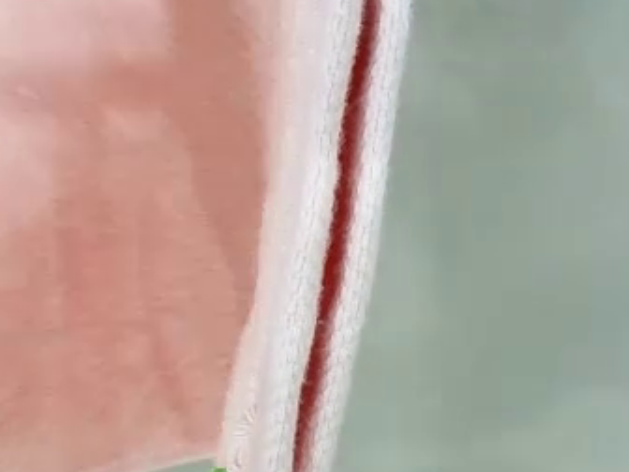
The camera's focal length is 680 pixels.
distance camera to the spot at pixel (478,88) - 19 in
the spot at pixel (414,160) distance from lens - 20 in
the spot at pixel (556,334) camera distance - 19 in
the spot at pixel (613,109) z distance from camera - 19 in
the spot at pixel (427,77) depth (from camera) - 19 in
